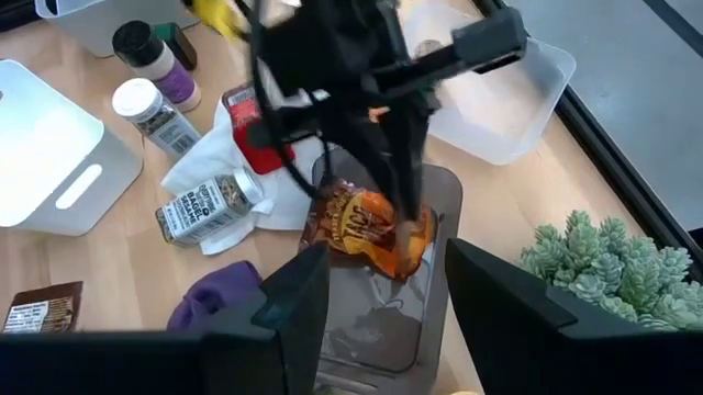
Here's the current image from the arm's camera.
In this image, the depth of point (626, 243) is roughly 259 mm.
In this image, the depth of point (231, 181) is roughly 385 mm.
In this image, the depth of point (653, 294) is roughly 225 mm.
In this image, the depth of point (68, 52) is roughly 533 mm.
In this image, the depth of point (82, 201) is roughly 391 mm.
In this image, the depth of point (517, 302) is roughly 68 mm.
